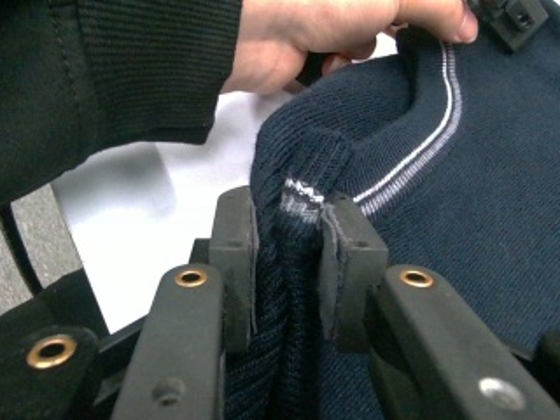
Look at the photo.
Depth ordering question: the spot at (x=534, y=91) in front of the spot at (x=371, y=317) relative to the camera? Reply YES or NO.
NO
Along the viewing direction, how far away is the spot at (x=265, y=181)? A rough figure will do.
roughly 5 inches
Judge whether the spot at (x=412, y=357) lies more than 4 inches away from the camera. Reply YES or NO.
NO
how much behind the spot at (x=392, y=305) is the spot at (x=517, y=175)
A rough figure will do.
roughly 5 inches
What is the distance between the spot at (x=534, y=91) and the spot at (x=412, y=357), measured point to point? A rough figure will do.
roughly 9 inches
